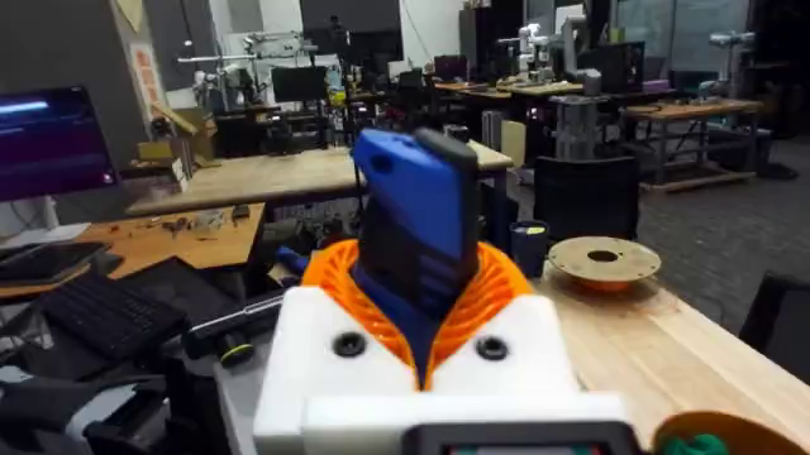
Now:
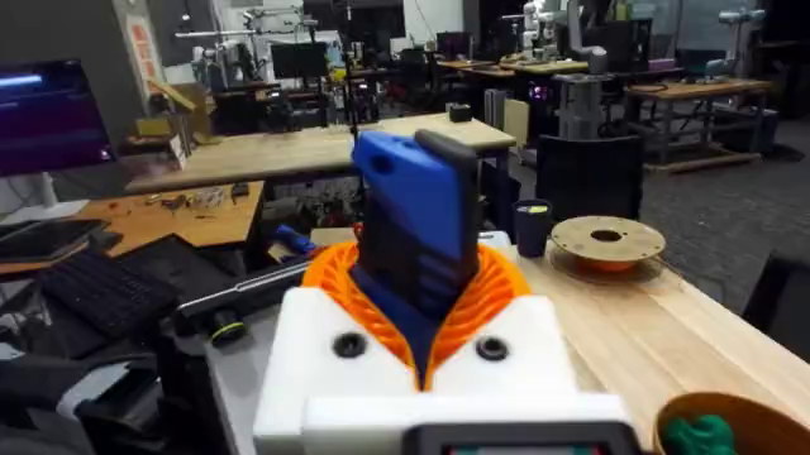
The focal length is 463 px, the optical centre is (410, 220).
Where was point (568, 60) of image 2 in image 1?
[564, 82]
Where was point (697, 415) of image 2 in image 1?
[694, 434]
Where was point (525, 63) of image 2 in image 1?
[522, 85]
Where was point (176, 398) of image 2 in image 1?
[184, 419]
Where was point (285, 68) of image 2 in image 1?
[285, 92]
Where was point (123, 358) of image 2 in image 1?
[129, 380]
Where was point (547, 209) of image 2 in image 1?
[544, 230]
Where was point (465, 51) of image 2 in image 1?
[462, 73]
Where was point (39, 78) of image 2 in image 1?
[46, 105]
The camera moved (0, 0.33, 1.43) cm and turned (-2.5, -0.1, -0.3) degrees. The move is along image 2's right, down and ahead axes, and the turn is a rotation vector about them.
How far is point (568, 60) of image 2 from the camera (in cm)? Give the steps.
In image 1: (564, 82)
Lens distortion: small
With the camera's turn undone = (564, 82) rotated by (2.5, 0.1, 0.3) degrees = (568, 60)
Parallax in x = 568 − 568 = 0 px, too small to triangulate
Estimated depth ≈ 458.2 cm
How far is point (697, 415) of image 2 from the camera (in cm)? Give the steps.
In image 1: (694, 434)
Lens distortion: small
With the camera's turn undone = (694, 434) rotated by (2.5, 0.1, 0.3) degrees = (689, 412)
Parallax in x = 689 − 697 = -8 px, too small to triangulate
Estimated depth ≈ 44.2 cm
